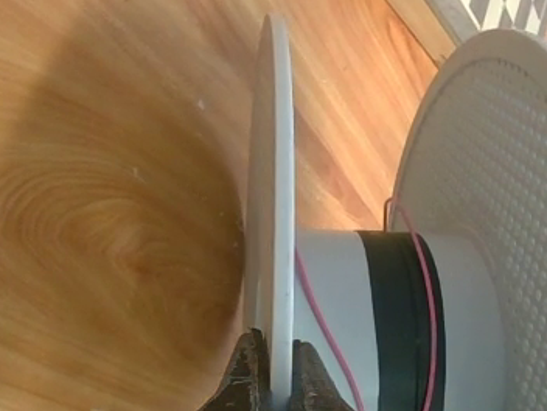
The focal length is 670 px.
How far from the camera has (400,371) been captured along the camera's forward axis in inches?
6.72

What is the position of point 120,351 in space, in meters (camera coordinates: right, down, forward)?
(-0.056, 0.053, 0.244)

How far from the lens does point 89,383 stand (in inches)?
9.18

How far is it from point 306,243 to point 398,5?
0.696ft

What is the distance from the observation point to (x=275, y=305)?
114mm

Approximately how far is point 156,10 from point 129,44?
0.016m

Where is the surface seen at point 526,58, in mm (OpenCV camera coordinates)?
(63, -36, 171)

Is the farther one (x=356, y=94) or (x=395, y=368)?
(x=356, y=94)

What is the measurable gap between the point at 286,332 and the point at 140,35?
144mm

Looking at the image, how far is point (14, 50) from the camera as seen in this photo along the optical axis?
19.1 centimetres

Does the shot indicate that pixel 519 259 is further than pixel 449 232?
No

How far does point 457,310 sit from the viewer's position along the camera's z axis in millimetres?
176

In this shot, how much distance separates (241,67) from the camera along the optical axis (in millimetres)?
274

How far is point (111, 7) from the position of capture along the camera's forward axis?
216 millimetres

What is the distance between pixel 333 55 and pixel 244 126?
0.074m

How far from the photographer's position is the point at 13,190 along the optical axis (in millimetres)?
197

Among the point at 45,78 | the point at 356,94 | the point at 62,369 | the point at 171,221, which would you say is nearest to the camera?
the point at 45,78

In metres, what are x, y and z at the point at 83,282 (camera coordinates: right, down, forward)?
(-0.064, 0.026, 0.224)

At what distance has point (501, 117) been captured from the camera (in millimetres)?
183

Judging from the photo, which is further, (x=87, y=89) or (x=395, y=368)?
(x=87, y=89)

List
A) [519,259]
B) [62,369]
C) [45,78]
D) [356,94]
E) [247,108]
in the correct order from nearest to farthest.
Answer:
[519,259], [45,78], [62,369], [247,108], [356,94]

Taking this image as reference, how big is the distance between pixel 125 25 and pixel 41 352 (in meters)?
0.108

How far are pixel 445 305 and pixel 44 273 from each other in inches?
4.80
